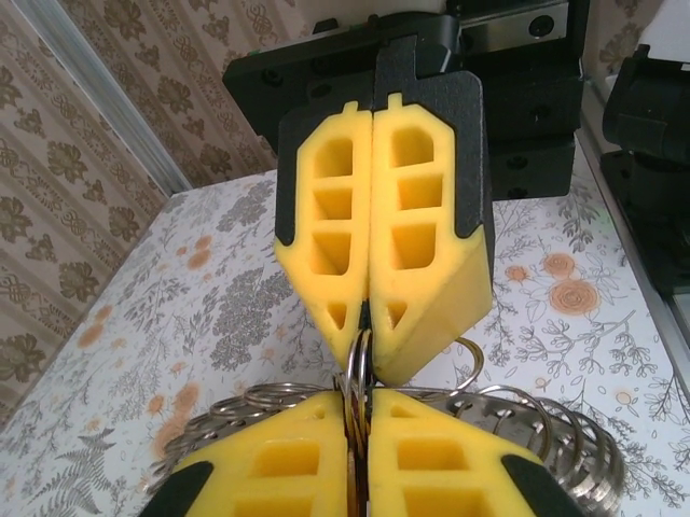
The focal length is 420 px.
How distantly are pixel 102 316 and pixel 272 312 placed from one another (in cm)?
29.8

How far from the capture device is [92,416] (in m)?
0.473

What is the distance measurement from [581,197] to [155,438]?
20.08 inches

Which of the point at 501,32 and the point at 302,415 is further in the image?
the point at 501,32

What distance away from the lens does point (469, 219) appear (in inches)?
3.48

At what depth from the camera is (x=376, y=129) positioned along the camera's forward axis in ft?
0.335

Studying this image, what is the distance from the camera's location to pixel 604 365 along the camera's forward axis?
0.319 metres

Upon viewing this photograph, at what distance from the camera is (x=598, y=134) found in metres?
0.511

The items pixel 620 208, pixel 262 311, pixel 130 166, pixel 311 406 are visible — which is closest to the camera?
pixel 311 406

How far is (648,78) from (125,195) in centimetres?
79.4

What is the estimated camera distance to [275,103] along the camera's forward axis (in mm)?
133

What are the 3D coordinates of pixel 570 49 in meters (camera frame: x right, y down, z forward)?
(0.061, -0.058, 0.114)

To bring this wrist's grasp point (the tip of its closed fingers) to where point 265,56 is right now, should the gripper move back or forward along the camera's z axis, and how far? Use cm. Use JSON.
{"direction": "forward", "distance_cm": 3.4}

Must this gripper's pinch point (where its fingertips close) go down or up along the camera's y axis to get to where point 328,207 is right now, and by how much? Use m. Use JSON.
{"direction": "up", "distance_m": 0.048}

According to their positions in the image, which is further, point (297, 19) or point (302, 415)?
point (297, 19)

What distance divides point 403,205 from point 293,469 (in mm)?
62

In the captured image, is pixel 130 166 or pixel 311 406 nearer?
pixel 311 406

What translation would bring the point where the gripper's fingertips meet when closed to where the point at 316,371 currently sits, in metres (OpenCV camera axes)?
(-0.033, 0.075, 0.316)

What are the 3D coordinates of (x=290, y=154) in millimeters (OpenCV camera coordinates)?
(-15, -27, 110)

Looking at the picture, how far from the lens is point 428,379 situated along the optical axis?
1.187 ft

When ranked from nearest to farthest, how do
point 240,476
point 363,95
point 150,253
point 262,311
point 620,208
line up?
point 240,476, point 363,95, point 620,208, point 262,311, point 150,253

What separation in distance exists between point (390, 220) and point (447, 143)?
2.2cm

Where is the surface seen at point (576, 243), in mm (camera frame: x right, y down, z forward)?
(223, -15, 409)

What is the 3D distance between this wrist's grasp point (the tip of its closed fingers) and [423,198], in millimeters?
51

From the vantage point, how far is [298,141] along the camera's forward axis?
0.110 meters

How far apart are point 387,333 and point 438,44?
2.85 inches

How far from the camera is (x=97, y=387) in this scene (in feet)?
1.657
